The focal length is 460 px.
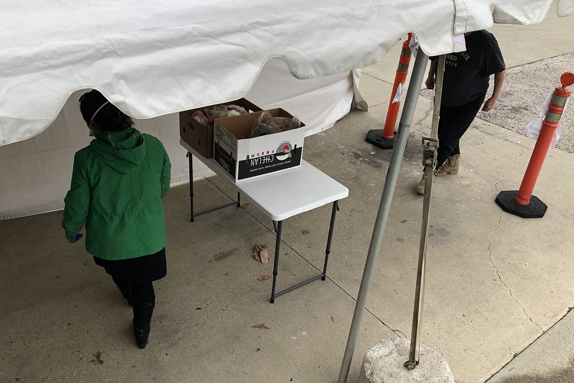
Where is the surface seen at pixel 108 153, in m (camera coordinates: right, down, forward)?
(-0.90, -0.19, 2.30)

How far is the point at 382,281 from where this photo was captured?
3631 mm

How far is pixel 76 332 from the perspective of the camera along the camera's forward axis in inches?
117

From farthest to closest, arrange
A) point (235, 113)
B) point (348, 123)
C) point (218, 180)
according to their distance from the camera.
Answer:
point (348, 123) → point (218, 180) → point (235, 113)

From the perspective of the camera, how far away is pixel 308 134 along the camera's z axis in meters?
5.73

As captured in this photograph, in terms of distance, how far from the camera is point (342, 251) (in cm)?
391

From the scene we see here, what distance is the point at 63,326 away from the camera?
118 inches

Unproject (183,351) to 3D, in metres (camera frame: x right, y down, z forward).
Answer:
(-0.66, 1.02, 2.91)

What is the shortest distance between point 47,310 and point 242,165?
1659 millimetres

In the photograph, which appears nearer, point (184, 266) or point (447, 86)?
point (184, 266)

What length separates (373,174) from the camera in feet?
16.7

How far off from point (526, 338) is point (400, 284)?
93 centimetres

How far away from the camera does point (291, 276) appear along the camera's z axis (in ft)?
11.8

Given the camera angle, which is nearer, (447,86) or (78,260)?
(78,260)

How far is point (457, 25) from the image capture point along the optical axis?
1.88 meters

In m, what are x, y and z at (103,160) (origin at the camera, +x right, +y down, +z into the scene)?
(-0.93, -0.16, 2.30)

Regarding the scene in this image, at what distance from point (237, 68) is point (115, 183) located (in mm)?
1157

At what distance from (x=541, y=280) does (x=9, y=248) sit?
431 cm

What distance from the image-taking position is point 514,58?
31.9ft

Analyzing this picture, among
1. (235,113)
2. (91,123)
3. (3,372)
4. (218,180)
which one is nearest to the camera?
(91,123)

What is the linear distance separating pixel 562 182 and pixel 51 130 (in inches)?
206

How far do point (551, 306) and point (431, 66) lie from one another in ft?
8.81

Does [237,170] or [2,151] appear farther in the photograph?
[2,151]
